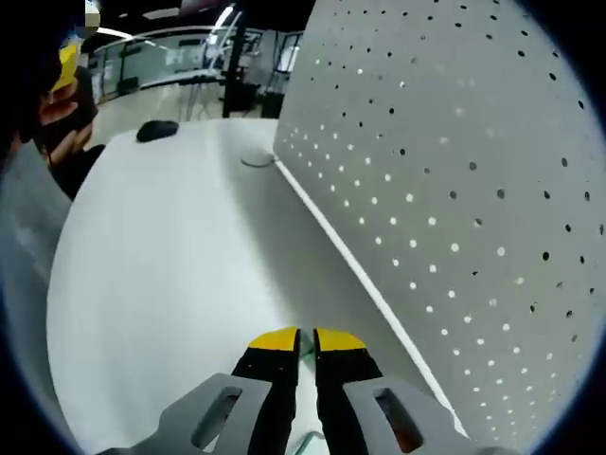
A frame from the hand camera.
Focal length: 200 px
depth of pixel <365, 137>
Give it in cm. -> 16.0 cm
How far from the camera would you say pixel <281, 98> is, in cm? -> 202.3 cm
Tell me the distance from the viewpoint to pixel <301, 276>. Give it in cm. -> 18.8 cm
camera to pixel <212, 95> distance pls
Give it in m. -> 2.617 m
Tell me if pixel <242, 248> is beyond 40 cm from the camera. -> no
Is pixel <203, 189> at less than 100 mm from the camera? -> no
